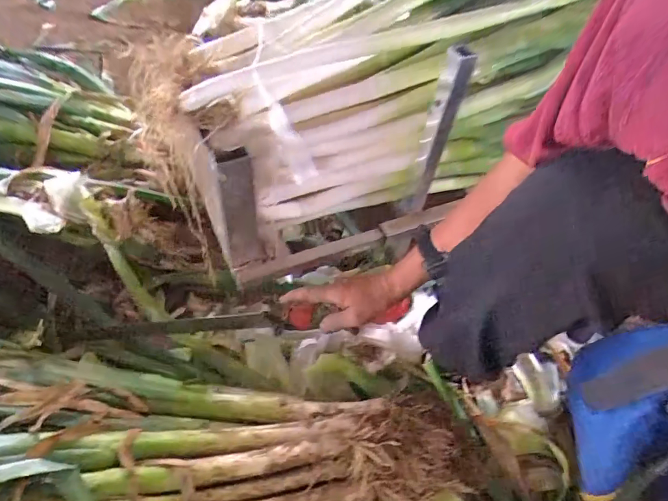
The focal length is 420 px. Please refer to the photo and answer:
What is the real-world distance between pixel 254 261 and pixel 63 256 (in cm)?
40.4

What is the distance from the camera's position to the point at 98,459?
0.448 meters

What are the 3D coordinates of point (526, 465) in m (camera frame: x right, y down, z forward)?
(0.233, 0.261, 0.512)

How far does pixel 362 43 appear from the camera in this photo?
0.507m

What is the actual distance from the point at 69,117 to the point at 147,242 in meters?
0.377

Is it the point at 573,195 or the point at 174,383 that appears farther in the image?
the point at 174,383

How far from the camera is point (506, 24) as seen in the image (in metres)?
0.549

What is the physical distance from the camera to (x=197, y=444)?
469 mm

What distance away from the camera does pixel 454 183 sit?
67.7 cm

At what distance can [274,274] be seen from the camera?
56.4 cm

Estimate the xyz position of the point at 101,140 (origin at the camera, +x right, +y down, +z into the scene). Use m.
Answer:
(-0.465, -0.220, 0.845)

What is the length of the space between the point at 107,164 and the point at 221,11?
97.9 centimetres

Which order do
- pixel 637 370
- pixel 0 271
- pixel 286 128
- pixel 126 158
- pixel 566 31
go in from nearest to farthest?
pixel 637 370, pixel 286 128, pixel 566 31, pixel 0 271, pixel 126 158

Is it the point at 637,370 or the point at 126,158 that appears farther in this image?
the point at 126,158

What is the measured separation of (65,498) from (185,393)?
167 mm

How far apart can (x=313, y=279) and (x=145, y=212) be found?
299 mm

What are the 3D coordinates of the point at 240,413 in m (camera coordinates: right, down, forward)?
(-0.119, 0.208, 0.538)

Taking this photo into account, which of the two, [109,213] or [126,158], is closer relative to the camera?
[109,213]

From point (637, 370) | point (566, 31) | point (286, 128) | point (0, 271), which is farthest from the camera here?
point (0, 271)

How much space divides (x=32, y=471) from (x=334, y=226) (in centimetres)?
61.5

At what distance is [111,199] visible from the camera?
0.683 m

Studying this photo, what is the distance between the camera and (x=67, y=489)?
416 mm

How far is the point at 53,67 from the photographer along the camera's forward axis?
3.692 feet
